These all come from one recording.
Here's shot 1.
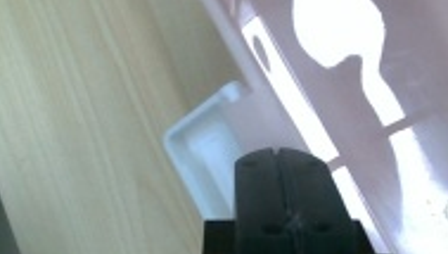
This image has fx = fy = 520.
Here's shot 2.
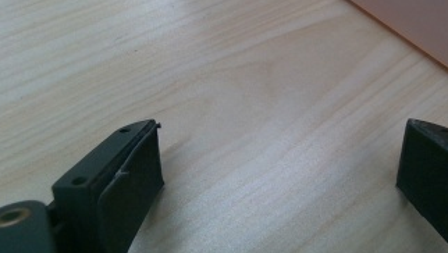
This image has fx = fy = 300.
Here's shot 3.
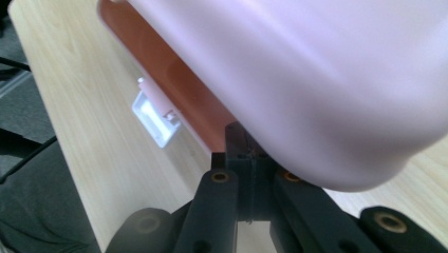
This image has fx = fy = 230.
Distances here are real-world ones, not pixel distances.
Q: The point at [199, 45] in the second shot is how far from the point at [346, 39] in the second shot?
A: 6.4 cm
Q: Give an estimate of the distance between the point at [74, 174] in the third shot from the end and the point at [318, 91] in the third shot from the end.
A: 12.5 cm
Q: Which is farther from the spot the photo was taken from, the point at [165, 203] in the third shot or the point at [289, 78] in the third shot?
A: The point at [165, 203] in the third shot
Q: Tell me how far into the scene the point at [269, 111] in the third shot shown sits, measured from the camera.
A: 8.0 cm
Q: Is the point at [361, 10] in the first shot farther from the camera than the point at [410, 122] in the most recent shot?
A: Yep
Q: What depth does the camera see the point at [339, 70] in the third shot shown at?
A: 7.4 cm
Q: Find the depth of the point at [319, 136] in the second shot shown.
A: 10.8 cm
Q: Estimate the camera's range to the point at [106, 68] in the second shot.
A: 12.9 cm
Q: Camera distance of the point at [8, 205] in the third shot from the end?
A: 26.0 cm
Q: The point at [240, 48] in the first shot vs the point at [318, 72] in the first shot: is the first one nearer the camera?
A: Yep
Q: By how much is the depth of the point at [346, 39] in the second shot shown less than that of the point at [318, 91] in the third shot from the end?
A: 10.7 cm
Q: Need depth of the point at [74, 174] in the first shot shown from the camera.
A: 25.6 cm
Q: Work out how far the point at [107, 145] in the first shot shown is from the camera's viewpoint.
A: 25.4 cm
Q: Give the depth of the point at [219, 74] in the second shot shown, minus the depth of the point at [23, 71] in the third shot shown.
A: -102.1 cm
